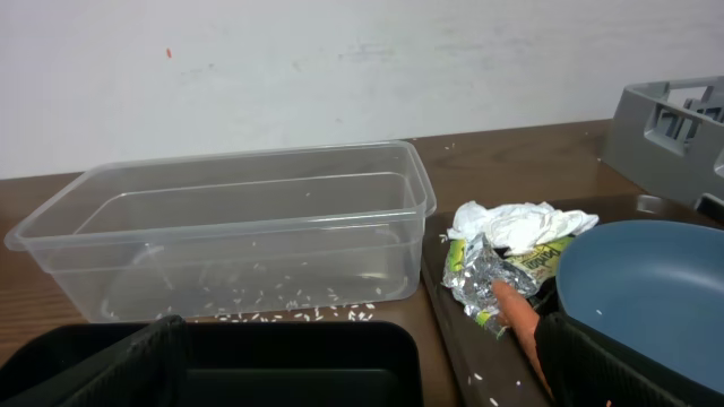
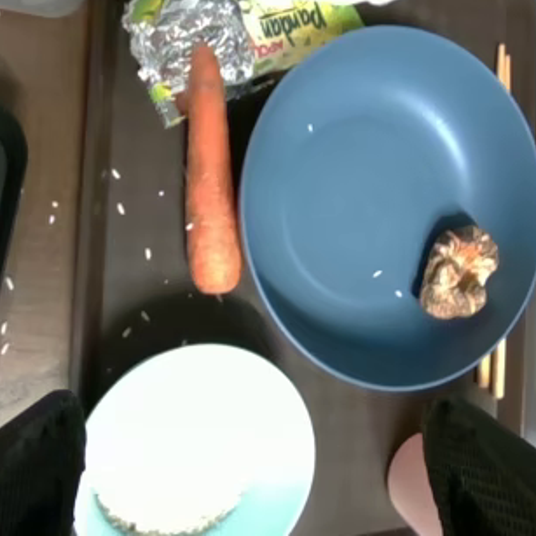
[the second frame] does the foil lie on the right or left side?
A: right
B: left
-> B
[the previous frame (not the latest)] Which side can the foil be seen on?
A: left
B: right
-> B
